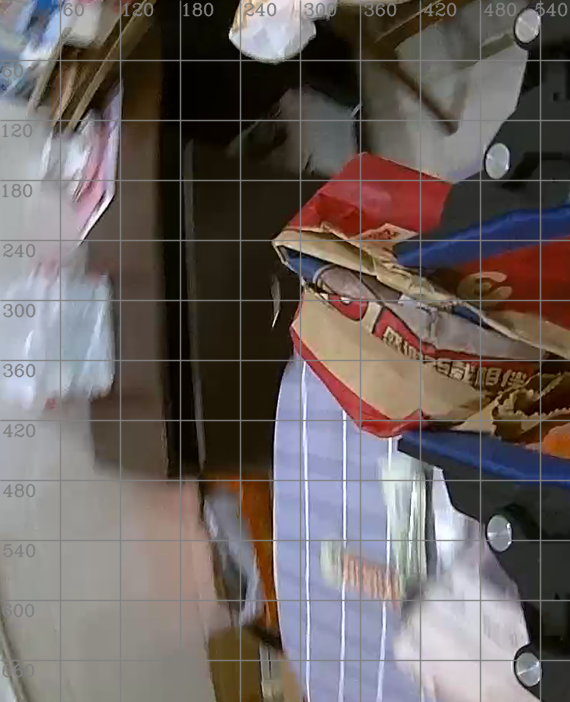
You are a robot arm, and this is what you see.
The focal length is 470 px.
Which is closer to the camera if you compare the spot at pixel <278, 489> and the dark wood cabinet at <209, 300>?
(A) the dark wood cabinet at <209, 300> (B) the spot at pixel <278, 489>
B
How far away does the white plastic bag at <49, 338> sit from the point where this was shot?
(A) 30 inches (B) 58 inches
A
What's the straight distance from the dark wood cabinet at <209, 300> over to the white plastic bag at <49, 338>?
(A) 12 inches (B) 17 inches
A
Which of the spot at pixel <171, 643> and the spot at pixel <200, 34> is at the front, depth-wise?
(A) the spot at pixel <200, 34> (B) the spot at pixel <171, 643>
A
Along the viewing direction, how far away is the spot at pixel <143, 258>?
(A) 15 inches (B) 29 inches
B
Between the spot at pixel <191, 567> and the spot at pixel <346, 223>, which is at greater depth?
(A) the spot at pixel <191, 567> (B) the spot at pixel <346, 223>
A
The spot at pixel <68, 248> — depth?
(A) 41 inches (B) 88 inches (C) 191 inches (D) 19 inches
A
